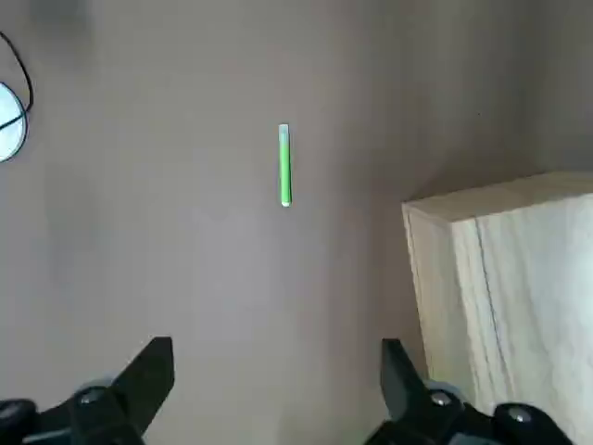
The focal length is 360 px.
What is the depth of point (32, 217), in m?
0.62
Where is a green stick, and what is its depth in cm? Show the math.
Location: (283, 129)
Endpoints: (285, 124), (285, 206)
Span in the image = 206 - 124 = 82 px
True span ≈ 13.3 cm
Distance from the camera = focal length · true span / span in the image = 360 · 13.3 / 82 = 58.4 cm
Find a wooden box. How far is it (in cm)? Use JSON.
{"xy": [501, 252], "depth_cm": 41.1}
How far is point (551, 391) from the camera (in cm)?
44.1
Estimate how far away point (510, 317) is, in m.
0.42
